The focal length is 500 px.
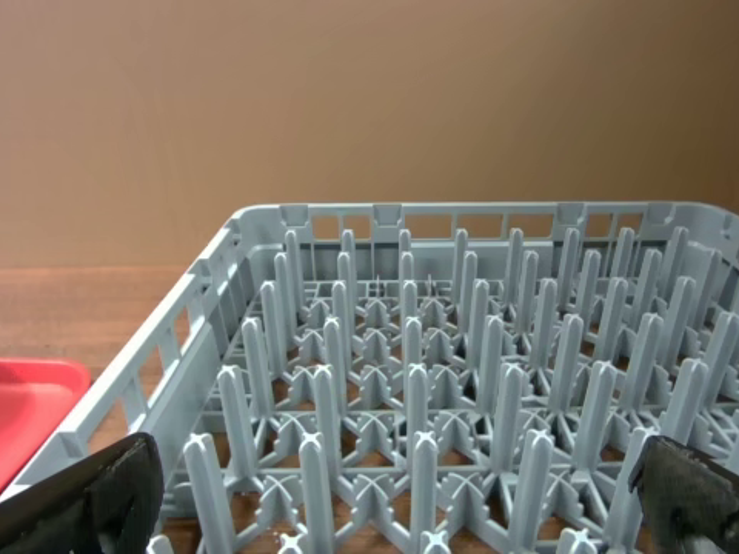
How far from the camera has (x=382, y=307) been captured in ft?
1.531

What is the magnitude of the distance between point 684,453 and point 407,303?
0.369m

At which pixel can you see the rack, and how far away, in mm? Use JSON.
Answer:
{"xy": [498, 339], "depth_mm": 357}

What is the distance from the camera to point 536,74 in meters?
0.535

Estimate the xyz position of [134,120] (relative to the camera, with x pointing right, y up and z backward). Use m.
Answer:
(-0.257, 0.172, -0.563)

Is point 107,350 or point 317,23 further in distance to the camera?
point 317,23

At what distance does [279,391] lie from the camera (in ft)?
1.310

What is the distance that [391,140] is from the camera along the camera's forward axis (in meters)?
0.568

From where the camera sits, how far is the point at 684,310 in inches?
15.75

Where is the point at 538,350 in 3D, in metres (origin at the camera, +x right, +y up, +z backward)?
(0.136, -0.059, -0.393)

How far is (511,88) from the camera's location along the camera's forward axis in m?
0.542

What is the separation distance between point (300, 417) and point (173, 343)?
0.097 metres

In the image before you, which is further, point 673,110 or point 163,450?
point 673,110

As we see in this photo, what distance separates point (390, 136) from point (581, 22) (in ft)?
0.770

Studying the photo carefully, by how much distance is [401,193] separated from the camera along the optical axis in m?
0.595

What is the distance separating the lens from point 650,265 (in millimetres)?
445

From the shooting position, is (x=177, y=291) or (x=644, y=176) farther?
(x=644, y=176)

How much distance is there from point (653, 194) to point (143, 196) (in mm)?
613
